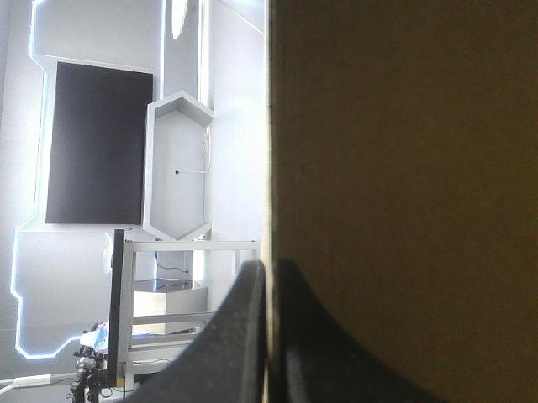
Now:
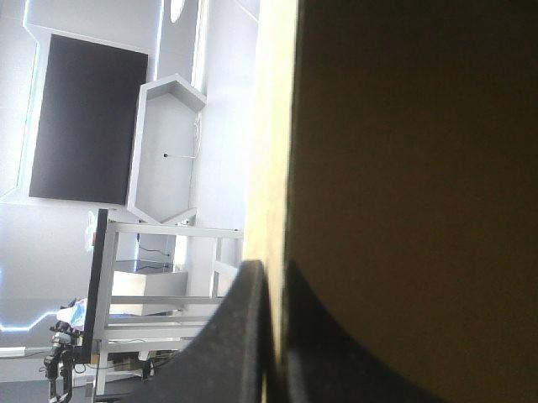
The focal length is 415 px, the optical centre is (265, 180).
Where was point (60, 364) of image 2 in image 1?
[87, 390]
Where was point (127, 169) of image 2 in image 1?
[140, 188]
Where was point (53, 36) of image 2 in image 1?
[59, 64]
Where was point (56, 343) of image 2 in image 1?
[81, 369]
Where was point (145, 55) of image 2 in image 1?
[150, 75]
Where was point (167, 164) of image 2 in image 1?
[179, 181]
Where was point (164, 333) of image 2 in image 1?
hidden
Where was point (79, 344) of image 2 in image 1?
[104, 368]
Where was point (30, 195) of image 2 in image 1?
[47, 221]
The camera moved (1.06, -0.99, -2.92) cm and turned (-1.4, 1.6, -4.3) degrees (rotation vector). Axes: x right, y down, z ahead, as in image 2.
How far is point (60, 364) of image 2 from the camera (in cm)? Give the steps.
In image 1: (87, 390)
Lens distortion: small
Without the rotation = (87, 390) rotated by (1.4, -1.6, 4.3) degrees = (60, 366)
Disparity in y = 366 - 364 = 2 px, too small to triangulate
Depth by eye: about 238.3 cm
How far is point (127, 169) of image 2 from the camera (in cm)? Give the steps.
In image 1: (140, 188)
Lens distortion: small
Without the rotation = (140, 188) rotated by (1.4, -1.6, 4.3) degrees = (127, 168)
Disparity in y = 168 - 169 = -1 px, too small to triangulate
Depth by eye: about 501.4 cm
